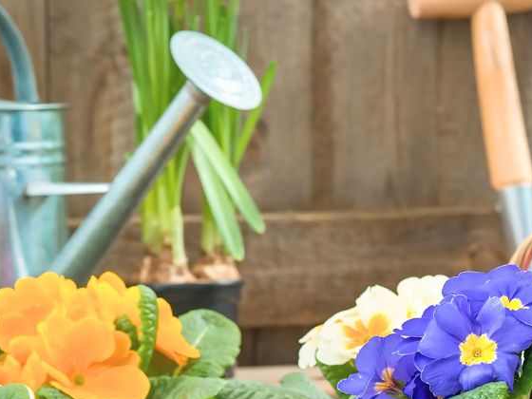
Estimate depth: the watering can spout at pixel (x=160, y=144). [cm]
The camera is 125.3 cm from the watering can spout at pixel (x=160, y=144).
